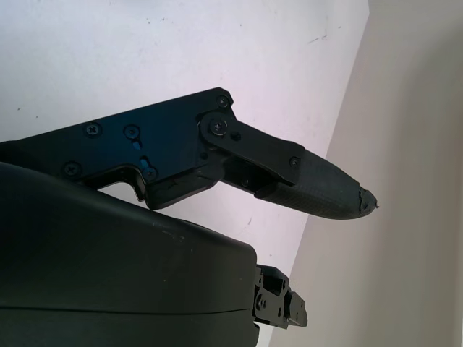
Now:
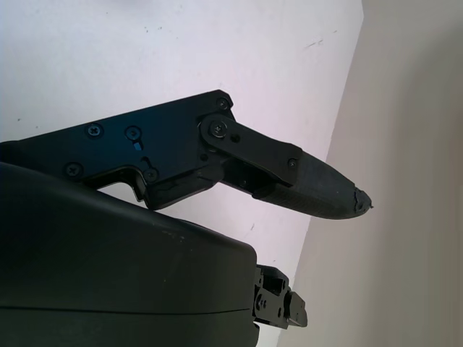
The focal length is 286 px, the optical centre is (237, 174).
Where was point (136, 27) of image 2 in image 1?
[138, 19]
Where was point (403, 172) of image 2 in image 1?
[403, 172]
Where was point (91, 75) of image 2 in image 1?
[92, 67]
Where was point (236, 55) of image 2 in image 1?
[238, 49]
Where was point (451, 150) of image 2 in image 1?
[451, 150]
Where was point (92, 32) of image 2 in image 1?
[94, 23]
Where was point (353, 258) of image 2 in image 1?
[350, 256]
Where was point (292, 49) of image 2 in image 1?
[296, 45]
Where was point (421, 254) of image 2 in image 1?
[418, 254]
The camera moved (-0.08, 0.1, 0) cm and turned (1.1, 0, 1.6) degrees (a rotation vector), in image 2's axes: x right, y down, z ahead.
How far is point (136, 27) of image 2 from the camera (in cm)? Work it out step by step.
Match in image 1: (138, 19)
Lens distortion: small
With the camera's turn undone = (138, 19) rotated by (-1.1, 0, -1.6) degrees = (135, 29)
Shift in y = 29 - 27 = 2 px, too small to triangulate
Estimated depth ≈ 21.0 cm
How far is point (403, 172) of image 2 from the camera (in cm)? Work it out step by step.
Match in image 1: (403, 172)
Lens distortion: small
With the camera's turn undone = (403, 172) rotated by (-1.1, 0, -1.6) degrees = (403, 173)
Shift in y = 173 - 172 = 1 px, too small to triangulate
Estimated depth ≈ 55.9 cm
